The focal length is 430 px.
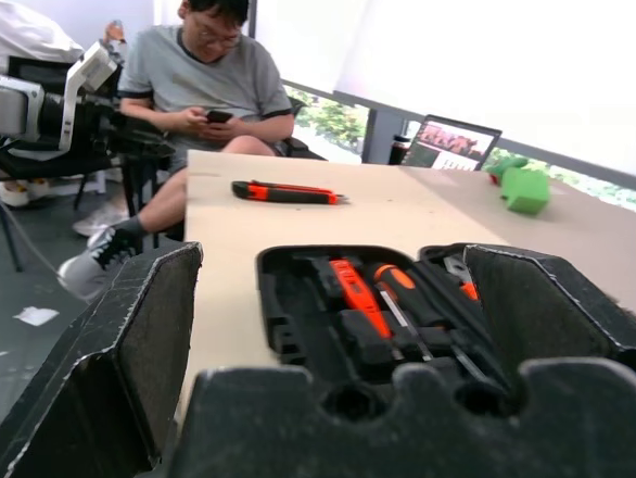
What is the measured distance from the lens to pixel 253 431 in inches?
1.71

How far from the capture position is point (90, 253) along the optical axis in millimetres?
1029

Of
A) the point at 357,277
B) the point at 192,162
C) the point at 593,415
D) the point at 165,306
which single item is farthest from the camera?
the point at 192,162

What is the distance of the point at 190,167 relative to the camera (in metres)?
0.650

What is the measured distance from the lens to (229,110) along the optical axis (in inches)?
44.57

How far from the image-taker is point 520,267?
3.17 inches

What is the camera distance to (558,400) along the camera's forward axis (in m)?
0.047

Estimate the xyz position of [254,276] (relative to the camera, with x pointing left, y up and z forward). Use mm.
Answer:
(56, -33, 377)

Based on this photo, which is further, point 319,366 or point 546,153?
point 546,153

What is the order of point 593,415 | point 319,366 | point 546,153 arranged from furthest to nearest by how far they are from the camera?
point 546,153, point 319,366, point 593,415

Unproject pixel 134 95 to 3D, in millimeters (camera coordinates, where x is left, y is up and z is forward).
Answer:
(481, 376, 1113)

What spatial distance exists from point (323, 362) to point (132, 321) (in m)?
0.214

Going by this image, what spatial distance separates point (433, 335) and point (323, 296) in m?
0.087

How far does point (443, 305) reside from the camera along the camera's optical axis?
32.2cm

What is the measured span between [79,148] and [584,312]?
469 millimetres

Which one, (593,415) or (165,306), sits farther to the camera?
(165,306)

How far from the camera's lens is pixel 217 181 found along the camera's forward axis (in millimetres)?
603

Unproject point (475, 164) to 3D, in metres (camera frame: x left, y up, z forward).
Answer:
(-0.390, 0.183, 1.072)

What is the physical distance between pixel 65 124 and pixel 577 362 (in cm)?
46.0

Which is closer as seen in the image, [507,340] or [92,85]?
[507,340]

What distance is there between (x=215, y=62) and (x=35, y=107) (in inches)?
30.88

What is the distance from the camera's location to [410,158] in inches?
50.53

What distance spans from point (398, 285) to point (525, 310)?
0.866ft
